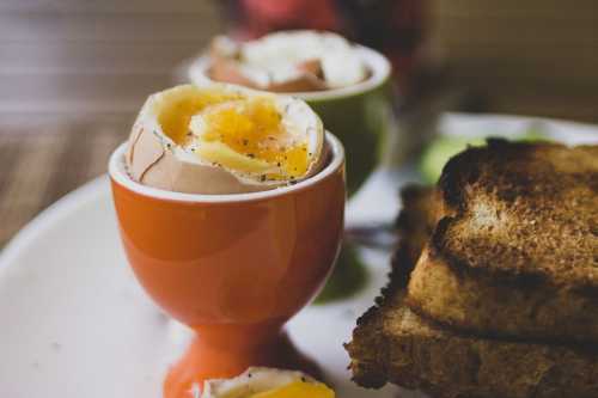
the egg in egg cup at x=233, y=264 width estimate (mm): 44
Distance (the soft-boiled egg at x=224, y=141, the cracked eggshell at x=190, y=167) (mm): 12
